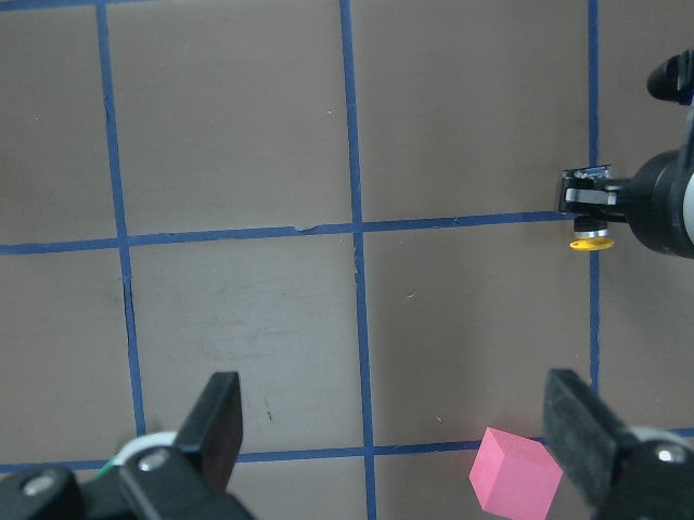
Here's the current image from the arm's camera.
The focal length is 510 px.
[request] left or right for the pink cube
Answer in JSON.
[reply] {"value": "right"}
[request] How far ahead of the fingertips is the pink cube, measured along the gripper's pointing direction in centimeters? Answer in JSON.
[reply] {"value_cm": 26.6}
